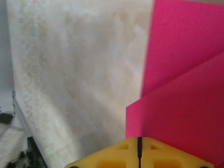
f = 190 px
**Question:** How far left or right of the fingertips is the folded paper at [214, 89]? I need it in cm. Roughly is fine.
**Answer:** Right 3cm.

